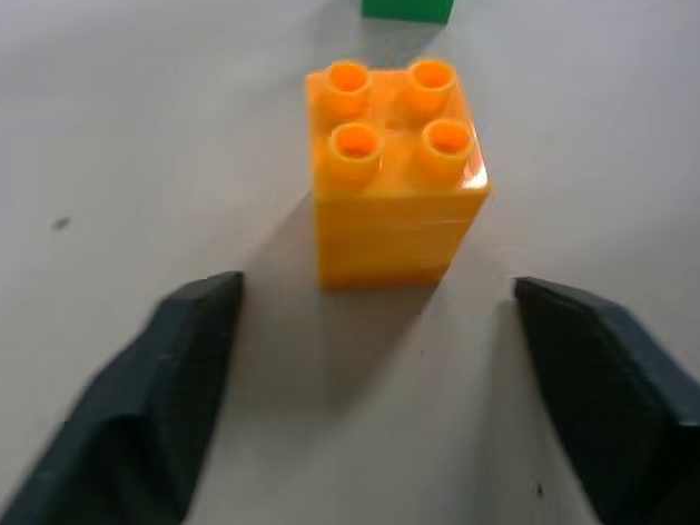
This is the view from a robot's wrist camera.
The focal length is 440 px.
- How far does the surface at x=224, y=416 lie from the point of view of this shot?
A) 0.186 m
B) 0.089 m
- B
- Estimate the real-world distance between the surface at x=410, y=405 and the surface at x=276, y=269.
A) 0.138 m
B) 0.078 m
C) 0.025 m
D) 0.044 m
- D
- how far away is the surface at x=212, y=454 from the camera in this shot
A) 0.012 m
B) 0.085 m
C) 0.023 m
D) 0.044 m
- B
